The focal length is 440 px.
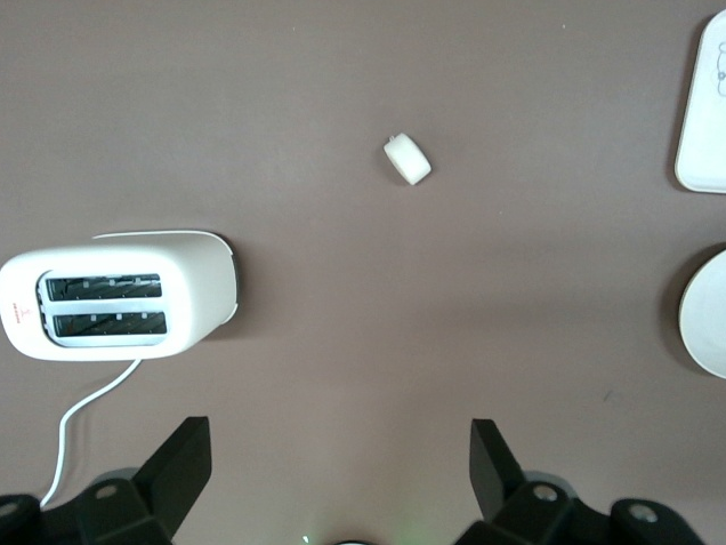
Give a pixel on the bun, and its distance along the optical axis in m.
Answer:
(408, 158), 0.555 m

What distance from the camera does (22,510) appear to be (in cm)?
9.9

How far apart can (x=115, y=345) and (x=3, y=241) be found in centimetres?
29.7

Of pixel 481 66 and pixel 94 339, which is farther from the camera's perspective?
pixel 481 66

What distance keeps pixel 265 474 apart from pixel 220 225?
38.9 cm

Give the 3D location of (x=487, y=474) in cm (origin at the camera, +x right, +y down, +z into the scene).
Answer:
(3.6, 5.8, 12.6)

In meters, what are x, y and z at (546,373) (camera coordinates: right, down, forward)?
(0.267, 0.146, 0.638)

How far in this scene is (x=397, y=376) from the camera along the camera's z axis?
2.125 ft

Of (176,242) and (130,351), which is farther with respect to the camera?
(176,242)

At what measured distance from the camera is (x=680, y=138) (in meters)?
0.57

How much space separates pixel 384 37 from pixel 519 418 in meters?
0.56

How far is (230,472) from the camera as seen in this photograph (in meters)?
0.69

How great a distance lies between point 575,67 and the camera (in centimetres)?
56.4

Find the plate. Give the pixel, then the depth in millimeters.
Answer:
(710, 314), 603 millimeters

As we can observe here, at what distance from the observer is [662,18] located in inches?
21.66

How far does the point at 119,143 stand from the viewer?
605 mm

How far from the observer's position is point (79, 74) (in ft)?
1.94

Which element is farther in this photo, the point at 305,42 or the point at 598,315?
the point at 598,315

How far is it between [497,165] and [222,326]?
44.8 centimetres
